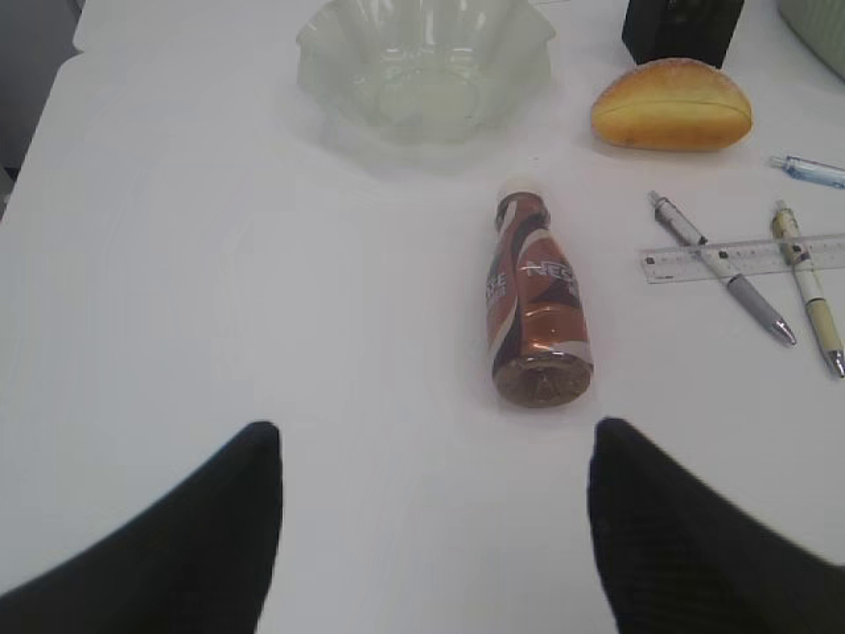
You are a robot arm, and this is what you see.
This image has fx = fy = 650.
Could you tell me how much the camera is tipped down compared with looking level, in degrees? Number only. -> 53
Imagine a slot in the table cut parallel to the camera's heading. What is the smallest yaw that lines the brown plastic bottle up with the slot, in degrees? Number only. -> 2
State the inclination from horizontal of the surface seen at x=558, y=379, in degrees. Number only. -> 88
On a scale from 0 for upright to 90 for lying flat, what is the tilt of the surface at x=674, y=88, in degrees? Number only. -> 62
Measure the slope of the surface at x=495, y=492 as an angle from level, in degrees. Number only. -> 0
